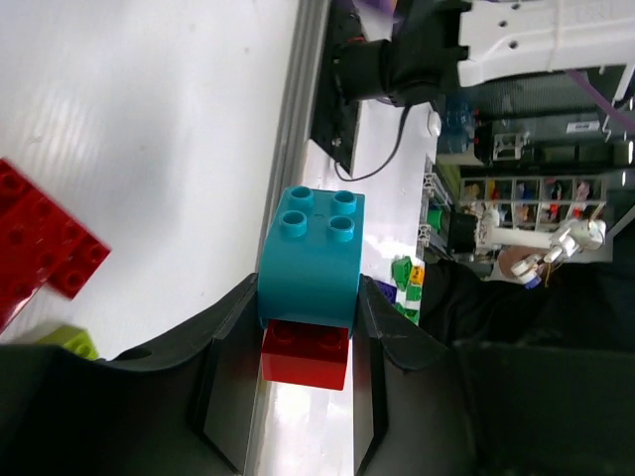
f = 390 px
Is the teal-blue lego at pixel (312,255)'s width under 7 centimetres? (Y/N)
Y
Distance between the red lego at pixel (303,354) and the teal-blue lego at pixel (312,255) please
roughly 3.8 centimetres
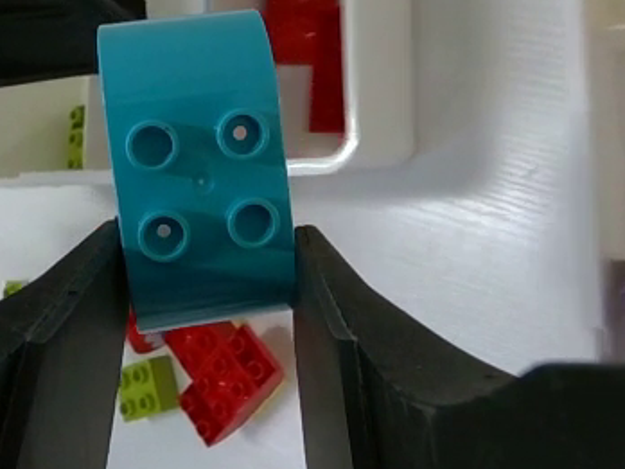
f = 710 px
Is the teal-blue brick's width under 1.8 centimetres? (Y/N)
N
